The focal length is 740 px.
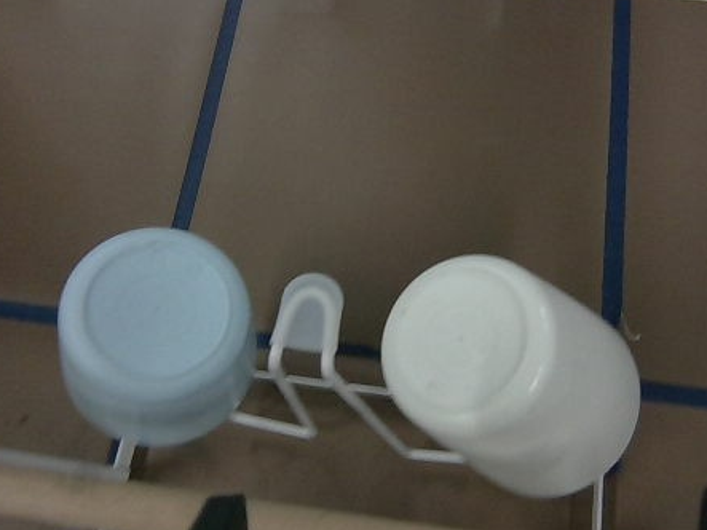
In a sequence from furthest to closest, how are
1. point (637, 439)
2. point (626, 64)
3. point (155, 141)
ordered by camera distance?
point (155, 141) → point (626, 64) → point (637, 439)

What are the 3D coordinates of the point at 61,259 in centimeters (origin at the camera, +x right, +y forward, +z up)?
(-16.2, 42.8, 0.3)

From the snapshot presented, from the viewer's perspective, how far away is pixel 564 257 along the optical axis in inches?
15.12

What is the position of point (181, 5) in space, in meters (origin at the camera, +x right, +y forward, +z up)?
(-0.108, 0.472, 0.163)

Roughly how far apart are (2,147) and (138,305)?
27.3cm

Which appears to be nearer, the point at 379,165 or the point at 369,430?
the point at 369,430

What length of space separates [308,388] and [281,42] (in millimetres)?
212

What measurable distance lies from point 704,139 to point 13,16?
1.411 ft

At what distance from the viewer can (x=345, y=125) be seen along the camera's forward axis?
0.428 m

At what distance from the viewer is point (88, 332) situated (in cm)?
23.4

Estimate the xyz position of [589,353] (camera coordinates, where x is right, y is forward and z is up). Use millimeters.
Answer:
(73, 226, -28)

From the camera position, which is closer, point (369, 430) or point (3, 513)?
point (3, 513)

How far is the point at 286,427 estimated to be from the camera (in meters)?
0.372

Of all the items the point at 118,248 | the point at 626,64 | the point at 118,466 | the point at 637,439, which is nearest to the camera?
the point at 118,248

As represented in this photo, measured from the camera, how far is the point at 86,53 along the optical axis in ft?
1.545

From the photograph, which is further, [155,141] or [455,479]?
[155,141]

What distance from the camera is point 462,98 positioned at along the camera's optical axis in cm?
42.3

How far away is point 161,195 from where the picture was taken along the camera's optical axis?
432 mm

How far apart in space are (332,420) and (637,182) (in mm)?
205

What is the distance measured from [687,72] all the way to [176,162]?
0.297m

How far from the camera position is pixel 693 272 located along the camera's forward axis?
1.218 ft

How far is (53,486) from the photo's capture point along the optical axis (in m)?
0.205

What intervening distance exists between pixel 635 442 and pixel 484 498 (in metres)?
0.078
